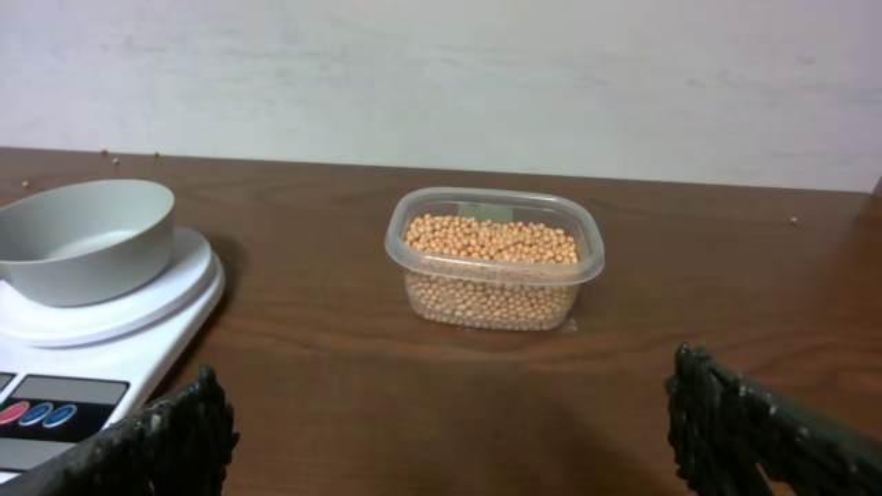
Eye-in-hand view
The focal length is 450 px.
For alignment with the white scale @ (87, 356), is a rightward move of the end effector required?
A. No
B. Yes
A
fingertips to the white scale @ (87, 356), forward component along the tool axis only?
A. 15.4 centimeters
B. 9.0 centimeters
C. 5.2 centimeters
A
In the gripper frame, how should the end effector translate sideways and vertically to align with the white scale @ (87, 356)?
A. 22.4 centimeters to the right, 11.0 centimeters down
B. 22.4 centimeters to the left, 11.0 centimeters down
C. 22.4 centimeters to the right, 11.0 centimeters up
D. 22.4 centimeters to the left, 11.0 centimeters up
B
